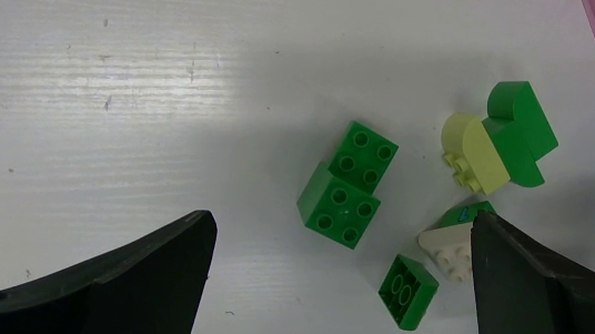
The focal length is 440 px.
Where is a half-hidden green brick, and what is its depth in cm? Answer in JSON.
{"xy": [361, 160], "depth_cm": 25.1}
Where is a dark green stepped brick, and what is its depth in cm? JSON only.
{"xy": [336, 210], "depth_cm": 23.4}
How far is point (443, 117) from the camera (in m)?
0.288
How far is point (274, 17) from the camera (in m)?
0.255
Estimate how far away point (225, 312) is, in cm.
28.3
